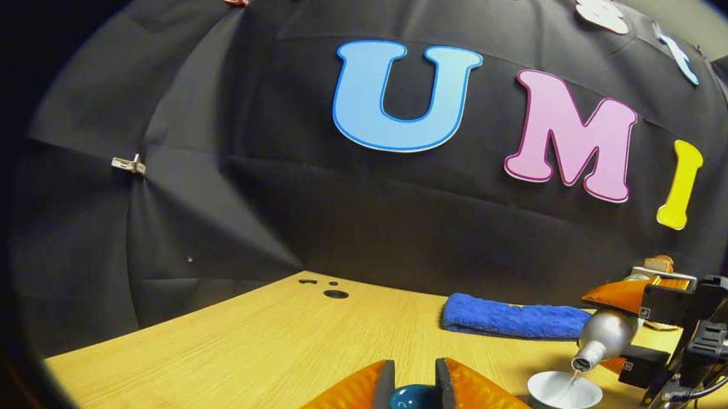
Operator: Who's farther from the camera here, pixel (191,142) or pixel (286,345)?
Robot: That would be pixel (191,142).
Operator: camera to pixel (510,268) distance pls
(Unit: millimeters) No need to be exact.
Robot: The camera is 554 millimetres from pixel (510,268).
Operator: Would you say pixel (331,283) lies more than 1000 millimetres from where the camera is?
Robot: no
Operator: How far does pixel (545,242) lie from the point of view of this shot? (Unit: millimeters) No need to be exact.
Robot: Estimated at 527 millimetres.
